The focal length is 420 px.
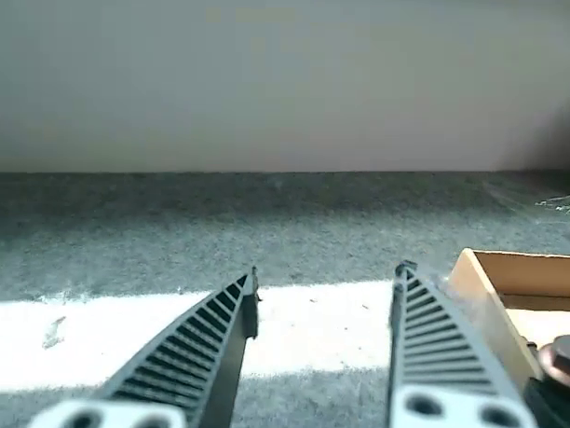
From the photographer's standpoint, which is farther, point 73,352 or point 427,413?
point 73,352

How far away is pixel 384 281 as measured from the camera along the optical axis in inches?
14.62

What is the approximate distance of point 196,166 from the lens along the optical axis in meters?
0.479

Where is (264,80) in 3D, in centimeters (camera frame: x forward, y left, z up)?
(43.6, 2.1, 13.8)

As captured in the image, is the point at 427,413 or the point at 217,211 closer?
the point at 427,413

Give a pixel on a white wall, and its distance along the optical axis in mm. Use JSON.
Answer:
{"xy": [280, 76], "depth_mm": 437}

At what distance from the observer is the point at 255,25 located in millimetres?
403

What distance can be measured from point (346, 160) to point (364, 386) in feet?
0.972

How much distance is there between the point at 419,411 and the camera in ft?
0.250

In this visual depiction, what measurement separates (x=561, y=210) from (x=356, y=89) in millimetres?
295

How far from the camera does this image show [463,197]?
0.515 m

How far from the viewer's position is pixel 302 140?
0.486 metres

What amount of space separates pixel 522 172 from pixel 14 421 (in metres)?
0.625

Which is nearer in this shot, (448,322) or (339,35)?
(448,322)

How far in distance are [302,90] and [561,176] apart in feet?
1.331

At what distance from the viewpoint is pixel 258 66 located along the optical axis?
0.426 metres

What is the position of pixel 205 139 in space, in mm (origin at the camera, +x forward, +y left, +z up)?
(462, 88, 82)

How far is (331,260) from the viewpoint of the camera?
1.262 ft
